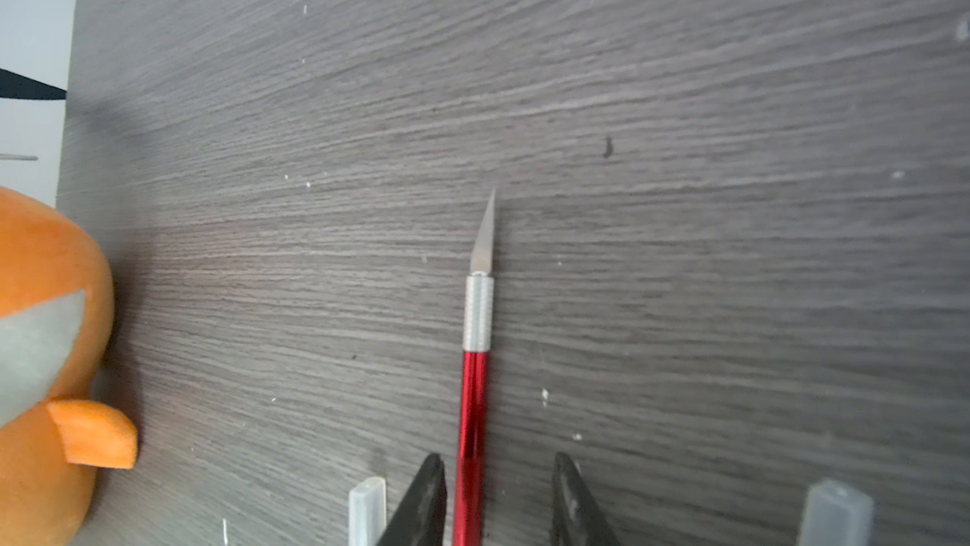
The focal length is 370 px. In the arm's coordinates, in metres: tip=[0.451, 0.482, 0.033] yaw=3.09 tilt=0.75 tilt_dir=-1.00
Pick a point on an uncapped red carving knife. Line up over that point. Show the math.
Uncapped red carving knife: pixel (474, 396)
Going straight down, the gripper lands at: (518, 461)
Error right in the picture ≈ -0.010 m
Error up in the picture ≈ 0.017 m
Picture right, in the arm's axes = (cos(yaw), sin(yaw)) = (cos(3.09), sin(3.09)) = (-0.999, 0.052)
Picture up, in the arm's axes = (-sin(yaw), cos(yaw)) = (-0.052, -0.999)
Move = error right × picture right + error up × picture up = -0.010 × (-0.999, 0.052) + 0.017 × (-0.052, -0.999) = (0.009, -0.018) m
New position = tip + move = (0.451, 0.482) + (0.009, -0.018) = (0.460, 0.464) m
Distance to move = √(0.009² + (-0.018)²) = 0.02012 m
Lined up to begin with (within 0.02 m)? 0.02012 ≥ 0.02, so no
